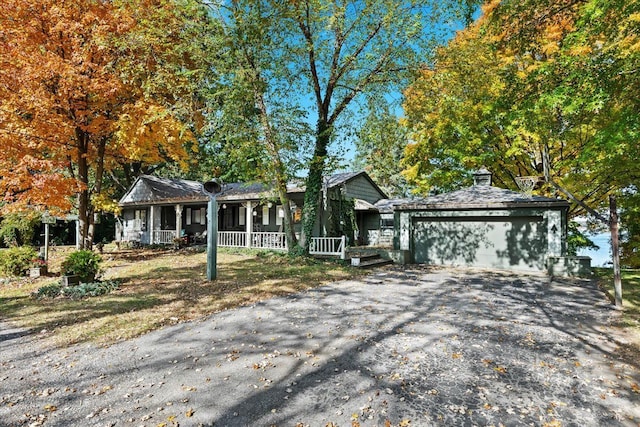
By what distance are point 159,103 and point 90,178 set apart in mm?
16102

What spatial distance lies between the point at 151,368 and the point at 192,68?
500 inches

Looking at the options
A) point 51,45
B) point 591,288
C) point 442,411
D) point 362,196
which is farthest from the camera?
point 362,196

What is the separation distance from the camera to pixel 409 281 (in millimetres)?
10008

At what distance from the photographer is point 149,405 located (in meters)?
3.27

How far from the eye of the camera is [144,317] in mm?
6117

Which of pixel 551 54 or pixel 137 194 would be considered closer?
pixel 551 54

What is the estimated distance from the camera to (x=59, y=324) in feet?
19.2

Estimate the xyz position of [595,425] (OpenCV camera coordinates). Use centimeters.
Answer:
(242, 187, 302)

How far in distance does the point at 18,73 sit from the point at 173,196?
415 inches

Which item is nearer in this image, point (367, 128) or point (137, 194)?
point (367, 128)

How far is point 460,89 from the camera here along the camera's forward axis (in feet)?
45.2

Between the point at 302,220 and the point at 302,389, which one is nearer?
the point at 302,389

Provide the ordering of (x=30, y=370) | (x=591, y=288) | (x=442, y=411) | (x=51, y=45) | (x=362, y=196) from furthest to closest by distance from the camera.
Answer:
(x=362, y=196)
(x=51, y=45)
(x=591, y=288)
(x=30, y=370)
(x=442, y=411)

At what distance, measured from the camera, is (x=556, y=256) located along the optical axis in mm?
11391

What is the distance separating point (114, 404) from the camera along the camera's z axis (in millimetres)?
3293

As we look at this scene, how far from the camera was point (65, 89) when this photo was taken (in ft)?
35.9

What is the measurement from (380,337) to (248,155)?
8.82 m

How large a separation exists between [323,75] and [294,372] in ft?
39.6

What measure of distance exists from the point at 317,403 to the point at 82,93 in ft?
41.5

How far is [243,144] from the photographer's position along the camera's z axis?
11.7 meters

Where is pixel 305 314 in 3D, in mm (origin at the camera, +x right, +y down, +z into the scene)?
(-271, 1888, 6414)

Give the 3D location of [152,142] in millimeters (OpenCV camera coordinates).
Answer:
(-6328, -2682, 12961)
